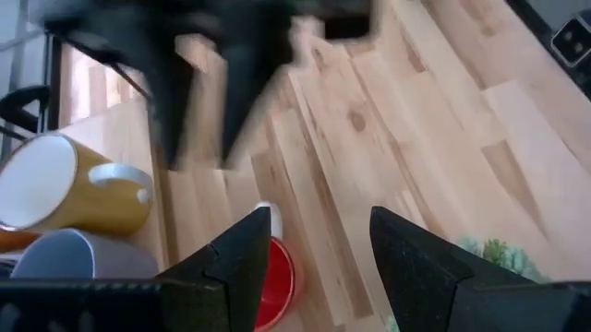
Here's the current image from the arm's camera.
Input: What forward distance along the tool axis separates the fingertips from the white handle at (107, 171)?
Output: 6.1 in
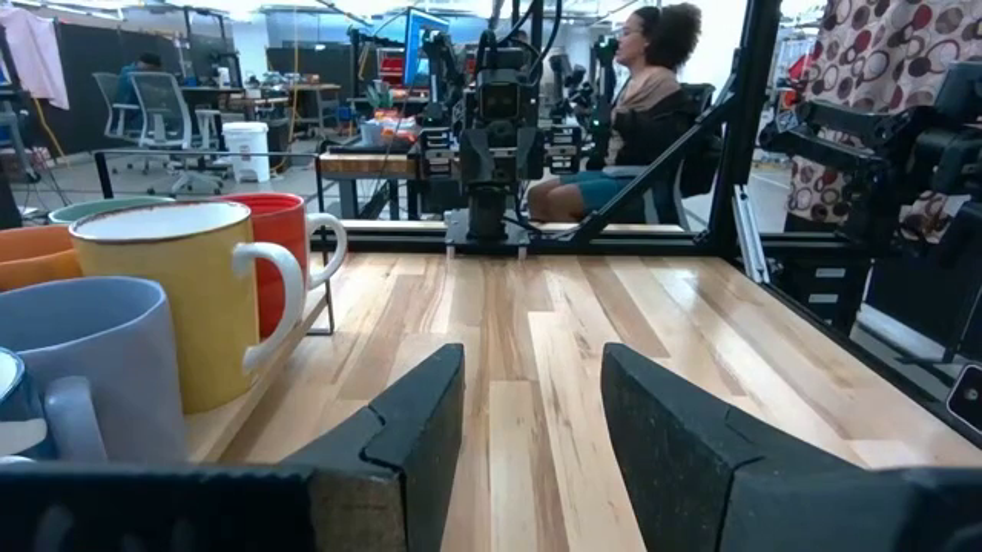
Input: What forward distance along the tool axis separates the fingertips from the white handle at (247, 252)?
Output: 7.3 in
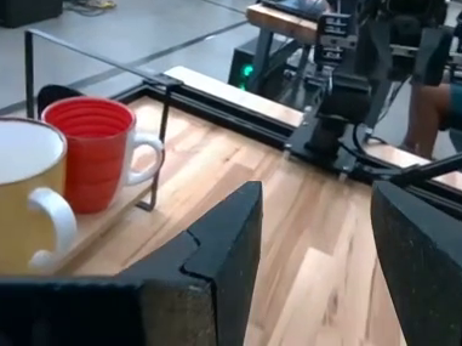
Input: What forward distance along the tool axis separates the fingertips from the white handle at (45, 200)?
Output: 6.1 in
